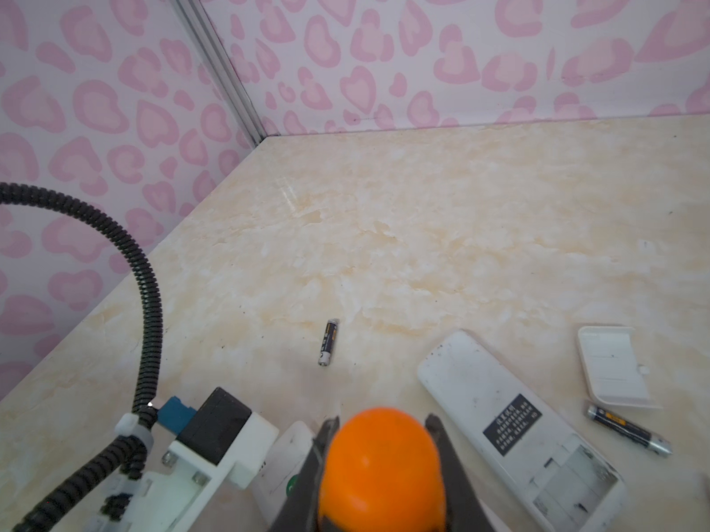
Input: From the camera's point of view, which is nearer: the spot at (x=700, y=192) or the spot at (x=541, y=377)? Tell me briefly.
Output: The closer one is the spot at (x=541, y=377).
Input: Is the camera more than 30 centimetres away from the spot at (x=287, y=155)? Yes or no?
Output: Yes.
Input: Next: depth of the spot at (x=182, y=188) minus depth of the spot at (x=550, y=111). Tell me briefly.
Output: Estimated 19.8 centimetres.
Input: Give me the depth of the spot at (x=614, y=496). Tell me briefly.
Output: Close to 15.4 centimetres.
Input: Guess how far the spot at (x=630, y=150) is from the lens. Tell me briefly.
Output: Somewhere near 32.5 centimetres.
